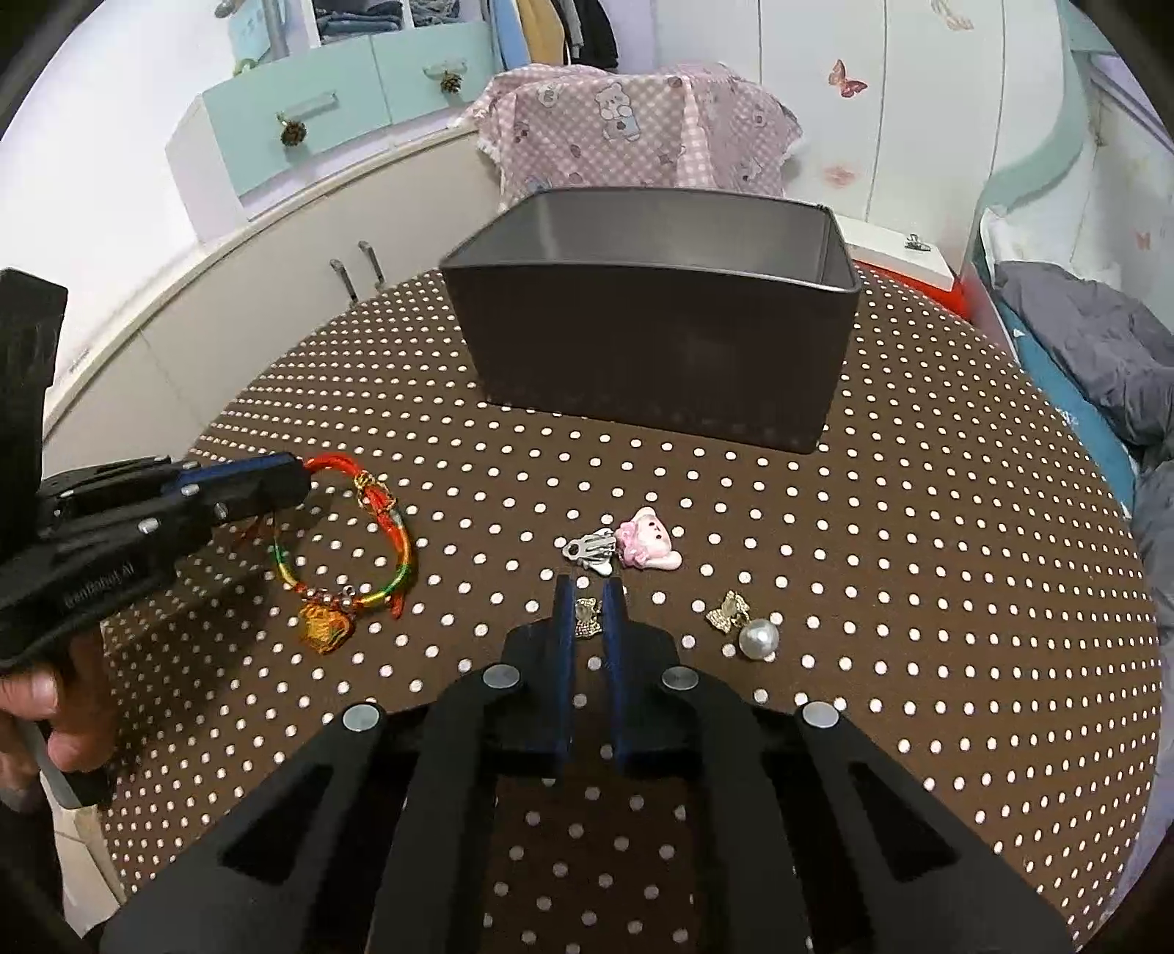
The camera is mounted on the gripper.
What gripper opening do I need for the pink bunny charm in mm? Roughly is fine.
Somewhere near 17 mm.
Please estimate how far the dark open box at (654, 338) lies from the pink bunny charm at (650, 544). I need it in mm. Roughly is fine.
Around 64 mm.
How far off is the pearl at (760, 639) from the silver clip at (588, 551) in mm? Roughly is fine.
Approximately 57 mm.
